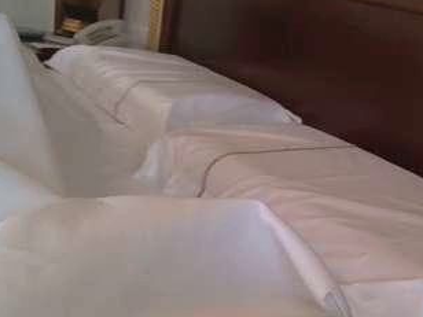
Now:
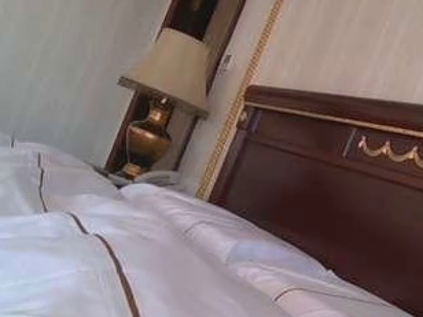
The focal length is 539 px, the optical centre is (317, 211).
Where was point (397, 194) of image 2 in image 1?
[345, 11]
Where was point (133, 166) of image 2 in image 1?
[72, 21]
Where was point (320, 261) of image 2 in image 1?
[279, 101]
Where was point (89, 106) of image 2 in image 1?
out of view
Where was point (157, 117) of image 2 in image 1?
out of view
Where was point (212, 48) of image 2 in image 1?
out of view
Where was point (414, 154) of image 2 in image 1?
out of view
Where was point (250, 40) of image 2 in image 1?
out of view
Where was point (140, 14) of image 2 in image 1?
out of view
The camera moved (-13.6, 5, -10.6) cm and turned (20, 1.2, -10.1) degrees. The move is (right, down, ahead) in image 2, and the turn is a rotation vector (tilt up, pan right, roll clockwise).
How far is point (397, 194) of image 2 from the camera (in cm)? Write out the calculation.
Same point in image 1: (345, 11)
Lens distortion: small
Corrected for the turn = (345, 11) rotated by (-20, -1.2, 10.1) degrees = (349, 213)
Shift in x = 349 - 397 = -48 px
Pixels from centre = 349 - 317 = 32 px
Depth = (focal length · move right - pixels from centre · move ahead) / shift = (539 · (-13.6) - 32 · (-10.6)) / (-48) = (-7330.4 - (-339.2)) / (-48) = -6991.2 / (-48) = 145.7 cm
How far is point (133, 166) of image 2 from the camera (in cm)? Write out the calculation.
Same point in image 1: (72, 21)
Lens distortion: small
Corrected for the turn = (72, 21) rotated by (-20, -1.2, 10.1) degrees = (95, 177)
Shift in x = 95 - 133 = -38 px
Pixels from centre = 95 - 317 = -222 px
Depth = (focal length · move right - pixels from centre · move ahead) / shift = (539 · (-13.6) - (-222) · (-10.6)) / (-38) = (-7330.4 - 2353.2) / (-38) = -9683.6 / (-38) = 254.8 cm
